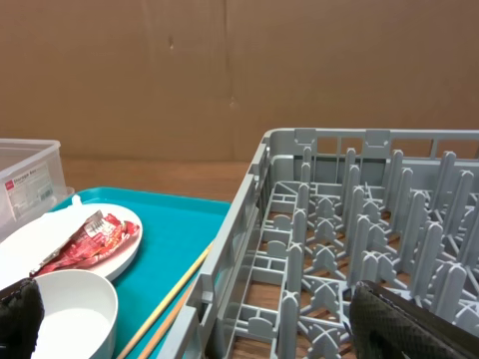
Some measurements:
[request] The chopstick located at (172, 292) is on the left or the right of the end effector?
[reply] left
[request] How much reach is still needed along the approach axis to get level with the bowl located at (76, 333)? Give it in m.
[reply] 0.14
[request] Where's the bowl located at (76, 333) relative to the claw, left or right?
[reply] left
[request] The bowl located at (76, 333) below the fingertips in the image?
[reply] yes
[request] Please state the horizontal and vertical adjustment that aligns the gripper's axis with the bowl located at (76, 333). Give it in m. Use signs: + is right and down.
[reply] (-0.11, 0.18)
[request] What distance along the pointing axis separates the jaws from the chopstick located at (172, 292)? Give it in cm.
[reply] 18
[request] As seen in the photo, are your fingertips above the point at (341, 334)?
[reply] yes
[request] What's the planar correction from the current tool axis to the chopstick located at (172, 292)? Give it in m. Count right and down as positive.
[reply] (-0.02, 0.17)
